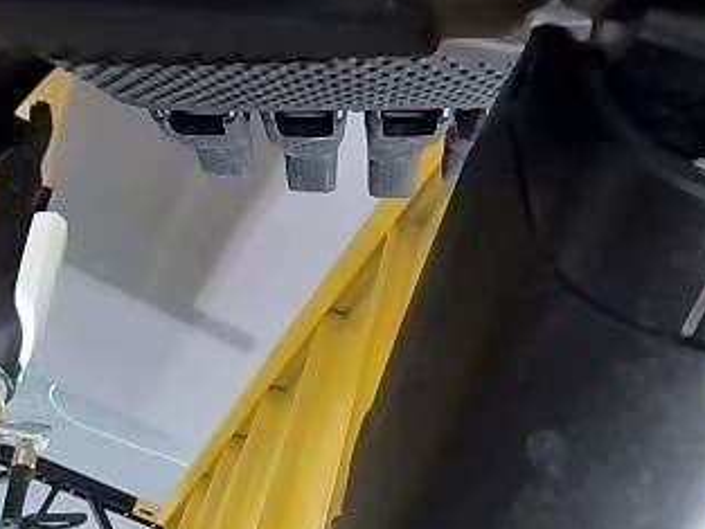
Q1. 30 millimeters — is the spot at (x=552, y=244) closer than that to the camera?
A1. No.

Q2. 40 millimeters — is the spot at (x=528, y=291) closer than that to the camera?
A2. No.

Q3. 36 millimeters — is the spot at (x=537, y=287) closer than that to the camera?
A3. No.

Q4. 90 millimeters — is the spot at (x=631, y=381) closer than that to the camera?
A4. Yes.

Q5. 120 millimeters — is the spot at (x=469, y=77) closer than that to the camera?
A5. Yes.

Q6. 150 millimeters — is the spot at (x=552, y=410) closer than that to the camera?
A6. Yes.

